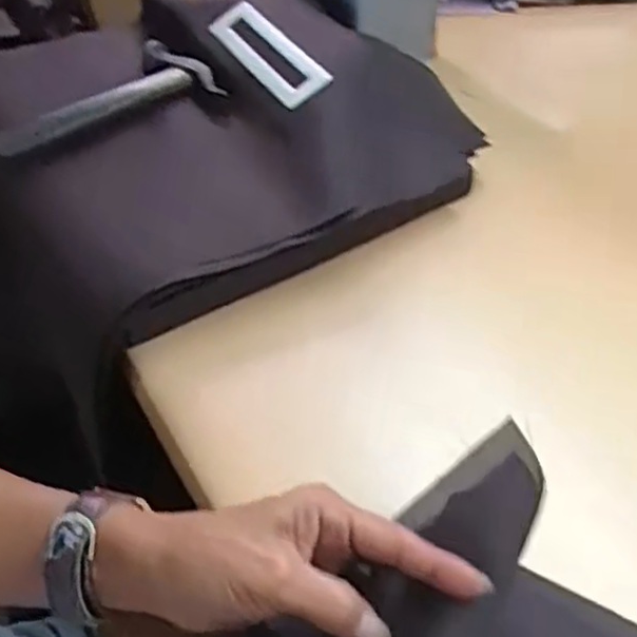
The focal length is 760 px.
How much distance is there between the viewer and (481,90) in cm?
71.6

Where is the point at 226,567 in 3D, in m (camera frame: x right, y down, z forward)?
(-0.035, 0.096, 0.292)

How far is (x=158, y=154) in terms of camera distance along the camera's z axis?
62.8 centimetres

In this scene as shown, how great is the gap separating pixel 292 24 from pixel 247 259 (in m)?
0.259

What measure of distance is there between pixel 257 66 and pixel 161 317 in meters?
0.252

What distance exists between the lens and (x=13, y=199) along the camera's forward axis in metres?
0.620

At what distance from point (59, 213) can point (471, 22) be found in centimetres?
57.4

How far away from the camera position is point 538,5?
85.1 centimetres

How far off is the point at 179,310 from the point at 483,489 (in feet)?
0.792

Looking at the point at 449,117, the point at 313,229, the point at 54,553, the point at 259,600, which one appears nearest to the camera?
the point at 259,600

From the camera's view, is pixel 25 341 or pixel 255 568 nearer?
pixel 255 568

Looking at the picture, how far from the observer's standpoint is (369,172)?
2.070 ft

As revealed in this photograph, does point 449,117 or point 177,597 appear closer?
point 177,597

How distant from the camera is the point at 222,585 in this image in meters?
0.295

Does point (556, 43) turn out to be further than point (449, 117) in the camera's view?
Yes

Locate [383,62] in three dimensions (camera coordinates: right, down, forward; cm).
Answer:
(5.2, -20.5, 60.6)

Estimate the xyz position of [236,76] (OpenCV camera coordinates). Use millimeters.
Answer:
(-69, -203, 636)

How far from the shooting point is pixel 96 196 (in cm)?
60.7

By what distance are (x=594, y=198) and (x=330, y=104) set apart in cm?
27.3

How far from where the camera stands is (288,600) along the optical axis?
0.933 feet

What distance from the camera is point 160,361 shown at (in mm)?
506

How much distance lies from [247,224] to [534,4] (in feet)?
1.632

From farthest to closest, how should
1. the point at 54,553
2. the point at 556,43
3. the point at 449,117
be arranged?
the point at 556,43 > the point at 449,117 > the point at 54,553
